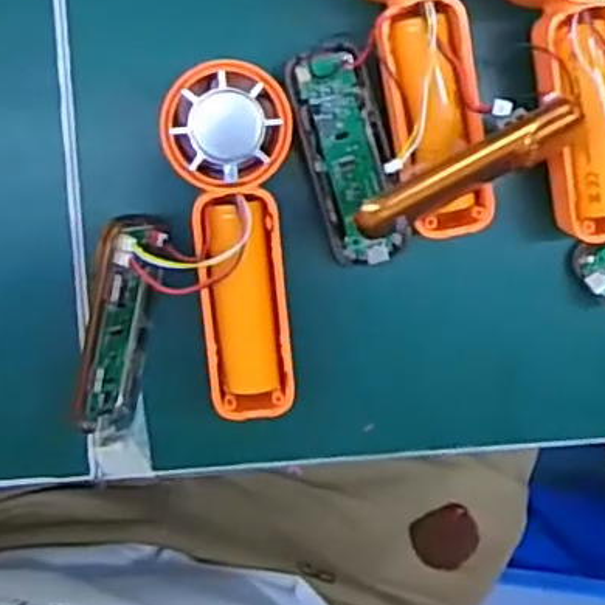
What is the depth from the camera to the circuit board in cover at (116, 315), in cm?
32.0
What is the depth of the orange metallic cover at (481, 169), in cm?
29.2
